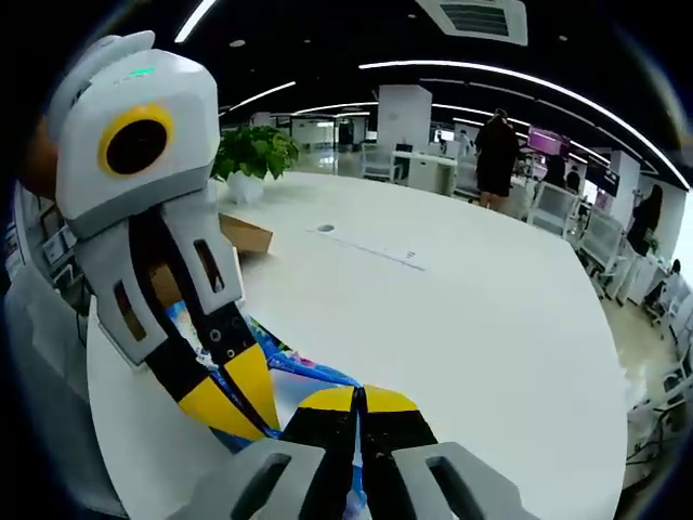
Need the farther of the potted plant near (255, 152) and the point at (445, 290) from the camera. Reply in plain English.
Comparing the point at (445, 290) and the potted plant near (255, 152), the more distant object is the potted plant near (255, 152).
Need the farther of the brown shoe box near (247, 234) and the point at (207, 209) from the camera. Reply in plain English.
Comparing the point at (207, 209) and the brown shoe box near (247, 234), the more distant object is the brown shoe box near (247, 234).
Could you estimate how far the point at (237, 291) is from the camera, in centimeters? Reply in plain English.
The point at (237, 291) has a depth from the camera of 9.8 cm.
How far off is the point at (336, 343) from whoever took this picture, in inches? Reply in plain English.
Seen from the camera, the point at (336, 343) lies at a depth of 10.2 in.
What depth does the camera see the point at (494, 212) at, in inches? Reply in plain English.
The camera sees the point at (494, 212) at a depth of 29.7 in.
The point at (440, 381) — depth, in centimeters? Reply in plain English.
The depth of the point at (440, 381) is 21.4 cm.
